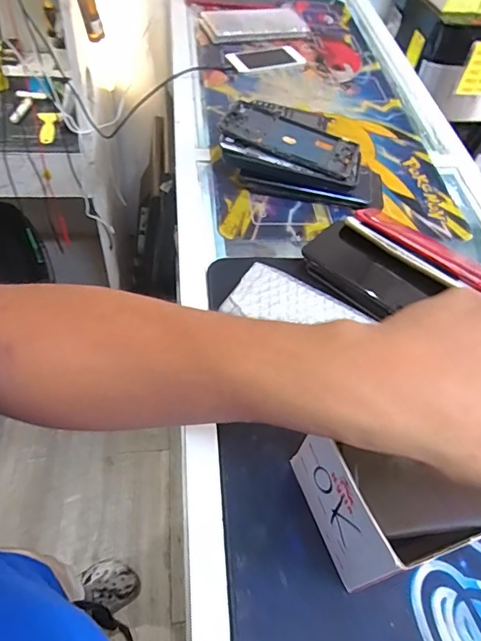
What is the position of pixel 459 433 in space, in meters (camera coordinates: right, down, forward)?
(0.092, 0.047, 0.192)

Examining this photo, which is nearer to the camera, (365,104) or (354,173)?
(354,173)

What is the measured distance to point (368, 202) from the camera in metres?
0.53

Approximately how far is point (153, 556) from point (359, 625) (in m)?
1.07

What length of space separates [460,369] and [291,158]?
1.242 feet

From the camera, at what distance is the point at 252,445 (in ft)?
1.18

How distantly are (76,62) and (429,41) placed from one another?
2.728ft

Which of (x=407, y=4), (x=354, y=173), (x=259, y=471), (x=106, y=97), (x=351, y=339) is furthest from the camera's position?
(x=106, y=97)

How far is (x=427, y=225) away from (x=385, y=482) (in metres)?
0.35

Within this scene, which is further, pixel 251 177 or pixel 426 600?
pixel 251 177

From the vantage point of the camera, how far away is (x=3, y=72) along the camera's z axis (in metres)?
1.14

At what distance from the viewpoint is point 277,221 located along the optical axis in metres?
0.52

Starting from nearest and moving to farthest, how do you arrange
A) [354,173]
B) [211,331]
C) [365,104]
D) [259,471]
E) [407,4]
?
[211,331] < [259,471] < [354,173] < [365,104] < [407,4]

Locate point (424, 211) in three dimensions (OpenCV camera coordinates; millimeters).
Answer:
(225, -133, 559)

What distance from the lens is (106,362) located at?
233mm

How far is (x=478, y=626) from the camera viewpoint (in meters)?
0.30

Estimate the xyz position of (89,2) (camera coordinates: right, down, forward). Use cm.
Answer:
(-28.5, -59.9, 86.0)

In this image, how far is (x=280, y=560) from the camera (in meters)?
0.32

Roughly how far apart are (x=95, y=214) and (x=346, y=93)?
0.65 metres

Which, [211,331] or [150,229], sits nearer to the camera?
[211,331]

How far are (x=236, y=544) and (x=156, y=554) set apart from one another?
105.2 centimetres

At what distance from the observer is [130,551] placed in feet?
4.06

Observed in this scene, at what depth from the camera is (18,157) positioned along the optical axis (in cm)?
99.0
